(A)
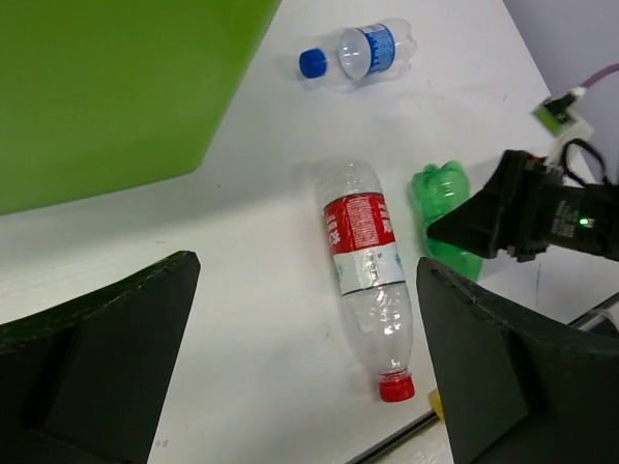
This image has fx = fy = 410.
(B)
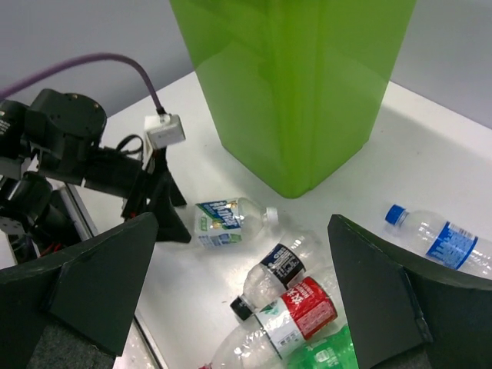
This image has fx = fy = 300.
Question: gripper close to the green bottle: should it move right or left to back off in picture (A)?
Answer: left

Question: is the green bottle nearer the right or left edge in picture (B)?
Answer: right

